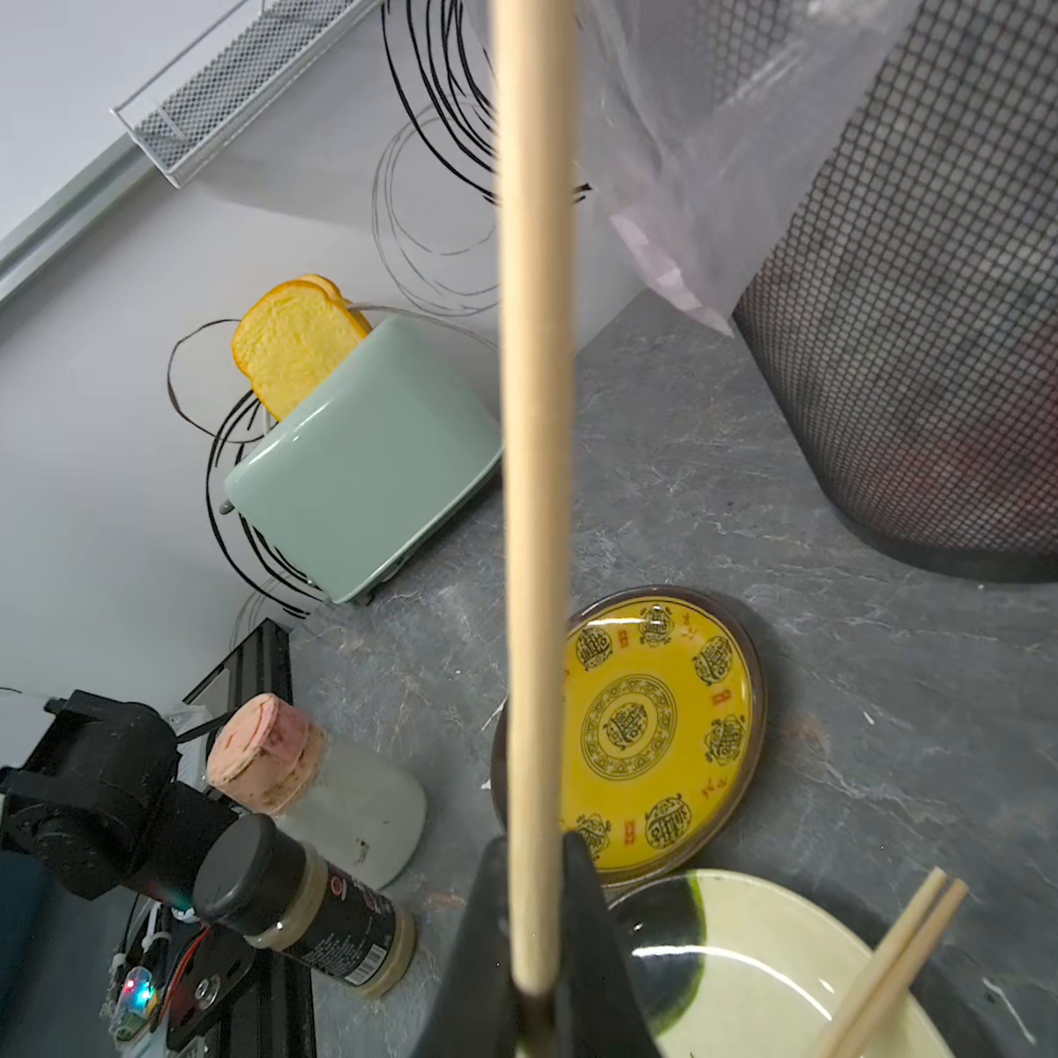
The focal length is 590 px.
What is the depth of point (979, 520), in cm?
22.5
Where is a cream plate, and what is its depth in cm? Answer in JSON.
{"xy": [746, 964], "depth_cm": 20.5}
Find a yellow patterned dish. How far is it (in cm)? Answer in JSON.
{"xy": [664, 670], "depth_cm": 30.9}
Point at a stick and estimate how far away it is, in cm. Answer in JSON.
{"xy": [934, 883], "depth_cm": 17.7}
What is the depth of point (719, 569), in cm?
33.8
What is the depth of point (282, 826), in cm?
29.7
